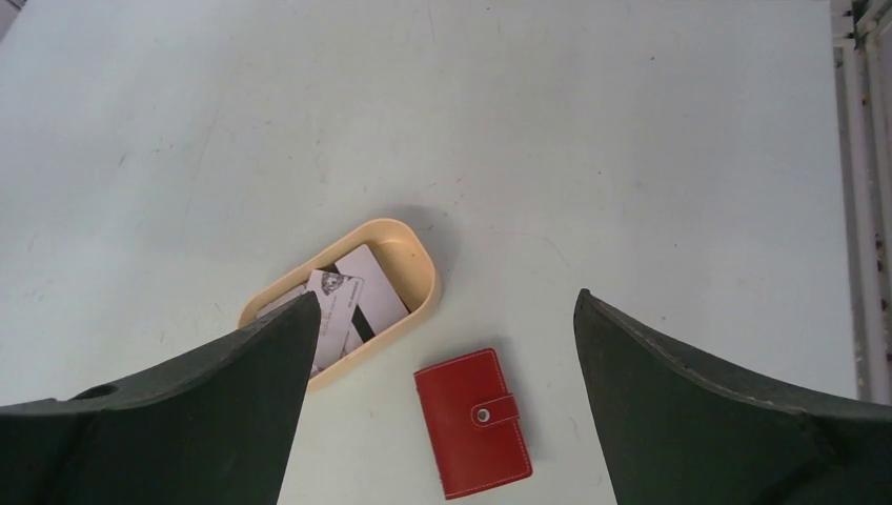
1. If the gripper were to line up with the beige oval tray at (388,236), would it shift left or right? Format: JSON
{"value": "left"}
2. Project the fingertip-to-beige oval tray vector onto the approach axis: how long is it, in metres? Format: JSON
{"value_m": 0.210}
